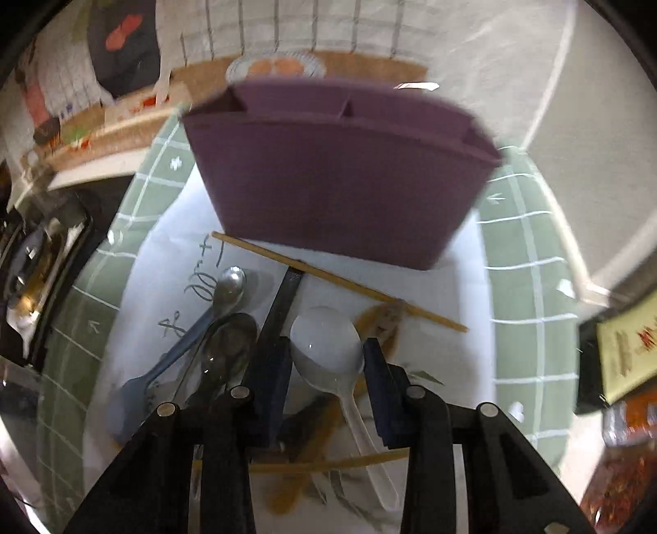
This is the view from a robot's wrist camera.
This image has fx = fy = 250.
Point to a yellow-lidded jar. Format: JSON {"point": null}
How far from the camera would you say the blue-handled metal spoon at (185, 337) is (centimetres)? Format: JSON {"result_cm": 15.2}
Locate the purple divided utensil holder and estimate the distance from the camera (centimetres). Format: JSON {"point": [341, 181], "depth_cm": 12.8}
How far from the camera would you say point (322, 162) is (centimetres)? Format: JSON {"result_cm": 11.9}
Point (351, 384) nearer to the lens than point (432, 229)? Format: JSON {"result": true}
